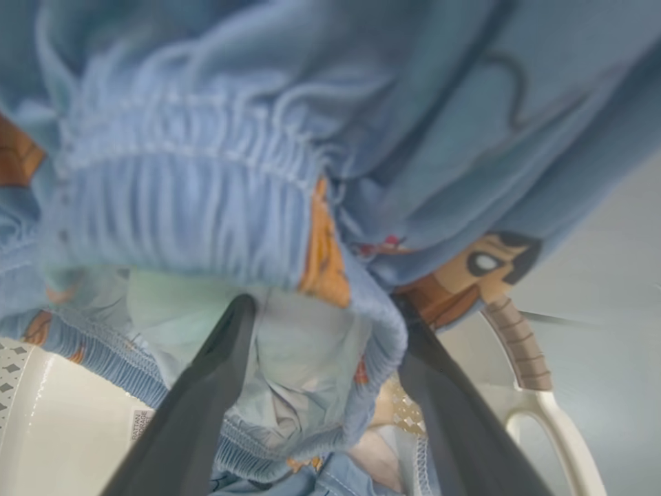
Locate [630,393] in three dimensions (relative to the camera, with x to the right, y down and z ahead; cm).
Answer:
(29.3, 14.2, 32.7)

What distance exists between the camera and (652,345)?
0.356 m

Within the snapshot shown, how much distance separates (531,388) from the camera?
11.9 cm

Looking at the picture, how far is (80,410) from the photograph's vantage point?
0.595 feet

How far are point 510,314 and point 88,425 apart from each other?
227mm

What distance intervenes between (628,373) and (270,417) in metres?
0.389

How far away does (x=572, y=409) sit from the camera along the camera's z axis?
300mm

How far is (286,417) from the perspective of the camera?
122 mm

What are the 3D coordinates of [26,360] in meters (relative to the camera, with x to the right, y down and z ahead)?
(-0.178, 0.066, 0.180)

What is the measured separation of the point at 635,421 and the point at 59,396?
0.479m

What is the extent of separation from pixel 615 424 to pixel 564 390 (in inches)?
2.62

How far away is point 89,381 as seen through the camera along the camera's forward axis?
18.7cm

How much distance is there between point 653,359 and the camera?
350 millimetres

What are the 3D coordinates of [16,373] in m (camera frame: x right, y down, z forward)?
(-0.180, 0.071, 0.175)

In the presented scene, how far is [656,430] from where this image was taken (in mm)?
323

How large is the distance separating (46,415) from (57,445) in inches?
0.71

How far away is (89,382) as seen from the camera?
18.7cm
